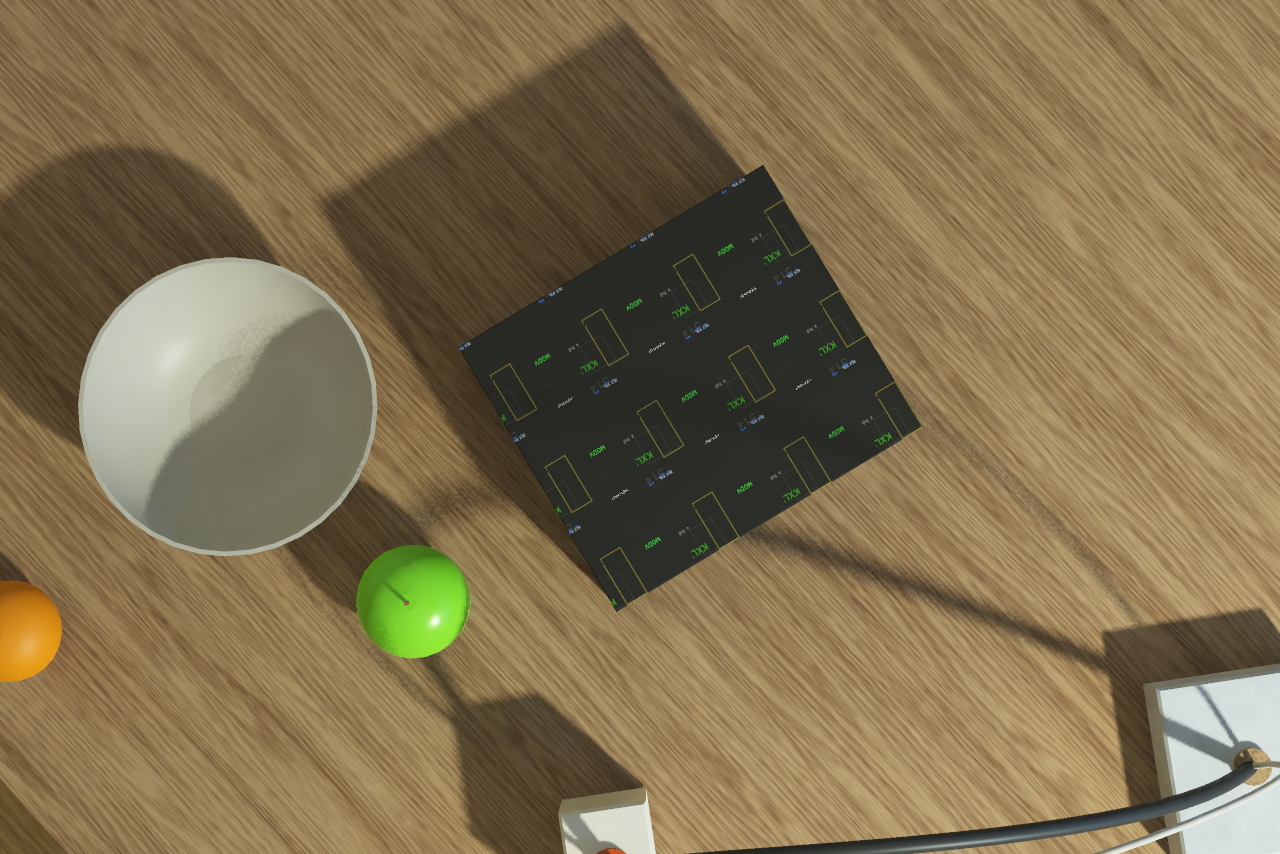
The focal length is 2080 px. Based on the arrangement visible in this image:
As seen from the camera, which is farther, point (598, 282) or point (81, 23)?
point (81, 23)

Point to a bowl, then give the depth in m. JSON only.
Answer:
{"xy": [227, 406], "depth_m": 1.408}

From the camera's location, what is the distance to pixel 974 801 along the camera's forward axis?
1.399m

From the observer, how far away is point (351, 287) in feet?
4.644

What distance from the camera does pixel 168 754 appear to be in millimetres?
1401

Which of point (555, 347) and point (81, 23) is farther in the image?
point (81, 23)

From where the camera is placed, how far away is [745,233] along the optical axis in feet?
4.352

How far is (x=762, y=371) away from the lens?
4.338 feet

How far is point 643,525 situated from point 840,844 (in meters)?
0.244

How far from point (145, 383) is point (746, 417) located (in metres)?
0.406

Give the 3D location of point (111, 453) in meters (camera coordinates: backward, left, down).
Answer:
(-1.364, 0.347, 0.017)

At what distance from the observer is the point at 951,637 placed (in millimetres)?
1404

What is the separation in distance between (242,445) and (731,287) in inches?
13.88

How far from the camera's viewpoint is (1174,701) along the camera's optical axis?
1.363m

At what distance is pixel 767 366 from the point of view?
1.322 m

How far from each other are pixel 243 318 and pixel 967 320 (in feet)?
1.609

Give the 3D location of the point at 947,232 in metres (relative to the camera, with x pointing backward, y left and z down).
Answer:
(-1.417, -0.210, -0.133)
